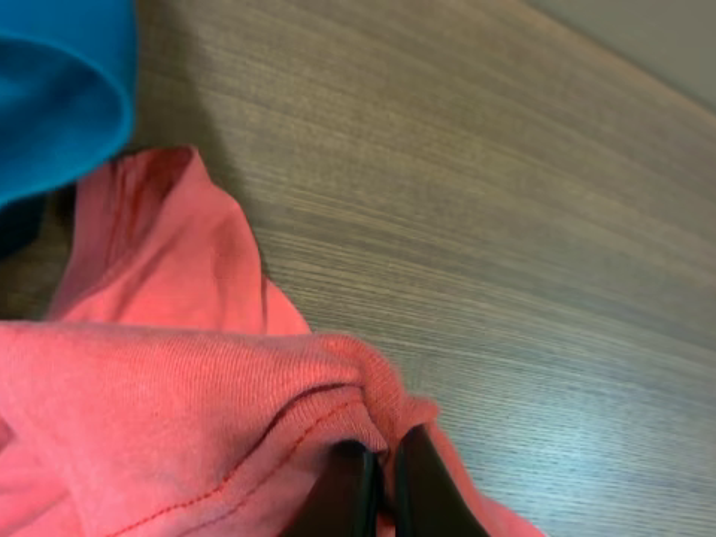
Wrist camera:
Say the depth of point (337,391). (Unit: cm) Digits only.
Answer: 9.6
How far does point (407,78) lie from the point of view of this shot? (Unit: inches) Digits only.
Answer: 11.9
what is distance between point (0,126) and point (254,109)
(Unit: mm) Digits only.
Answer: 141
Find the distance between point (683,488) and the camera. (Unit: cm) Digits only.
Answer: 30.0
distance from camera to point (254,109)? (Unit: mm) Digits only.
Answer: 260
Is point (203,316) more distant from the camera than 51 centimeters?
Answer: Nope.
